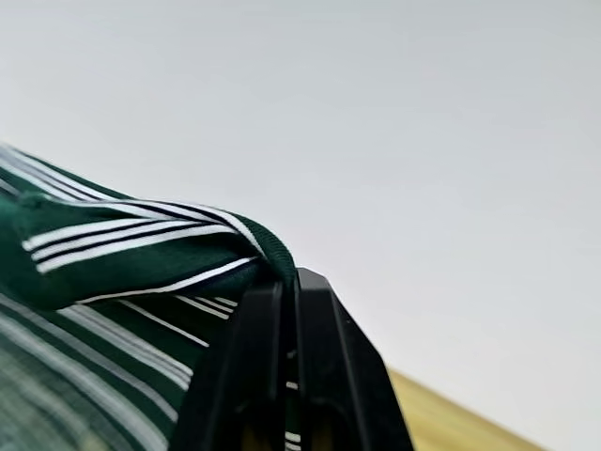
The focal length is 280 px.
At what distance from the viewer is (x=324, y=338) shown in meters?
0.063

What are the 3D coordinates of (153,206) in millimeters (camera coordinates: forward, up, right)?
(92, 12, -48)

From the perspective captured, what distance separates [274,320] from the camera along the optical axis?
0.066 m

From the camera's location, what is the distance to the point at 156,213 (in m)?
0.092

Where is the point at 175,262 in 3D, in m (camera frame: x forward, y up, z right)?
(0.086, -0.006, -0.038)

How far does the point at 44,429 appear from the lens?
15.9 cm

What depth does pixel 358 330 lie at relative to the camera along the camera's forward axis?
0.215 feet

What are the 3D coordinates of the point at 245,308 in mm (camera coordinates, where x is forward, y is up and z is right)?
(69, -16, -13)

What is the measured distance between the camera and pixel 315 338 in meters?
0.063

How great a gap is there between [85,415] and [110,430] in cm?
1.7

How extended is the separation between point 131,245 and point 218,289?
30 mm

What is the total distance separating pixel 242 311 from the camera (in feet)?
0.223

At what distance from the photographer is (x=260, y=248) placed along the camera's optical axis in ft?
0.271

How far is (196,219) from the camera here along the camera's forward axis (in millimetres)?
89
